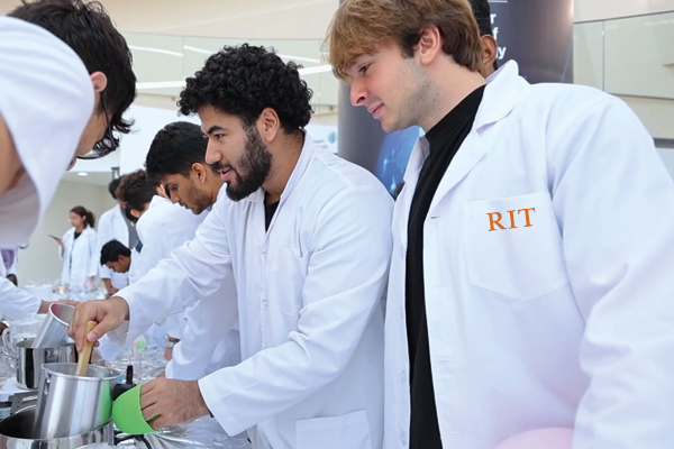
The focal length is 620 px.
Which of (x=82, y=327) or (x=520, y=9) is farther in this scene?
(x=520, y=9)

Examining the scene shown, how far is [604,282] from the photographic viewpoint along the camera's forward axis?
0.73 m

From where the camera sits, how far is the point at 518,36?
2703mm

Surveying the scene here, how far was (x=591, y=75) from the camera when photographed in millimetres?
4598

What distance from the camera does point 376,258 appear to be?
1233 millimetres

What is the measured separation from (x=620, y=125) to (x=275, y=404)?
0.77 metres

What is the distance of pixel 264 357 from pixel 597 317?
2.16 feet

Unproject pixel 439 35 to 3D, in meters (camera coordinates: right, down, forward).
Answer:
(0.18, -0.33, 1.09)

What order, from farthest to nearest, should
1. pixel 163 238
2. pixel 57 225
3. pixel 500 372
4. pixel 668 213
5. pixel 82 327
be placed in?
pixel 57 225 > pixel 163 238 > pixel 82 327 > pixel 500 372 > pixel 668 213

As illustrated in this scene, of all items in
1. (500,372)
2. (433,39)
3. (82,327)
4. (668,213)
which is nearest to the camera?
(668,213)

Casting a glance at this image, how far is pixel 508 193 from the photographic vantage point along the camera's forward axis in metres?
0.91

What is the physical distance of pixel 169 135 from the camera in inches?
90.2

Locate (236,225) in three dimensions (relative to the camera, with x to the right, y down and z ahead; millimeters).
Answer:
(-254, 1, 1574)

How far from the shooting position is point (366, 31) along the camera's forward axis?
112cm

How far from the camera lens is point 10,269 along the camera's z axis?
543 cm

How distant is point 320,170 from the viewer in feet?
4.64

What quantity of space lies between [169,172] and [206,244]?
67 cm

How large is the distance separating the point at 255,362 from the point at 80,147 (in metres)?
0.55

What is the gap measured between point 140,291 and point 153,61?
748 cm

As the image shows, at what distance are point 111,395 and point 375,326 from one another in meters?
0.54

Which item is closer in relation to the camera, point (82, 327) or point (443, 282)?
point (443, 282)

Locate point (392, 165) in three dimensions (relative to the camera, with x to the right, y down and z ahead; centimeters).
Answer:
(29, -31, 329)
